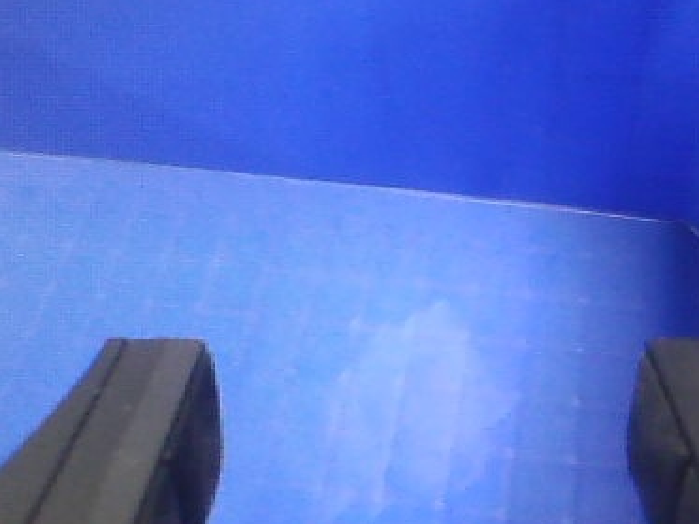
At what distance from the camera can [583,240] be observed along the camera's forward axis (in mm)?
375

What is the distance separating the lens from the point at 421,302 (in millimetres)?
370

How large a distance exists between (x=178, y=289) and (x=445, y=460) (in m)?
0.129

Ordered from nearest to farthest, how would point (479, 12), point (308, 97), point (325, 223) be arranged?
point (479, 12) < point (308, 97) < point (325, 223)

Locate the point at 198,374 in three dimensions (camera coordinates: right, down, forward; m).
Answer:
(-0.018, 0.013, 0.117)

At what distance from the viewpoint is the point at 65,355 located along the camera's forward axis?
0.382m

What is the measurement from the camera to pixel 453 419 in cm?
34.5

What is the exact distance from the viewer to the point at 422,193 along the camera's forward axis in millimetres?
394

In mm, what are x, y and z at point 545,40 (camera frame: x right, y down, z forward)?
(66, -74, 306)

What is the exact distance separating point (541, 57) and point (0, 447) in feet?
0.793

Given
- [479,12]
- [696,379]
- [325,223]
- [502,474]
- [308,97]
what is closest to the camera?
[696,379]

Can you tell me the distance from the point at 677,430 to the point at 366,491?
25.0cm

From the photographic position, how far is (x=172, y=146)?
40.5 centimetres

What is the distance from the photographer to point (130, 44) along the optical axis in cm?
35.3

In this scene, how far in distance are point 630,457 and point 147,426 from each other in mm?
56

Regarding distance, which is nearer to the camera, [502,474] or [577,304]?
[502,474]

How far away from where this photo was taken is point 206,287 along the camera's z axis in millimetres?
388

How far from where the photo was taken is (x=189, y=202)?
0.408m

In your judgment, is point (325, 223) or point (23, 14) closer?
point (23, 14)

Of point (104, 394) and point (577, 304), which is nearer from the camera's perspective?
point (104, 394)

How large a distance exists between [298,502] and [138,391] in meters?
0.236

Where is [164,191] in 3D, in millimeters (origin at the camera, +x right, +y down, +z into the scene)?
(-80, -31, 413)
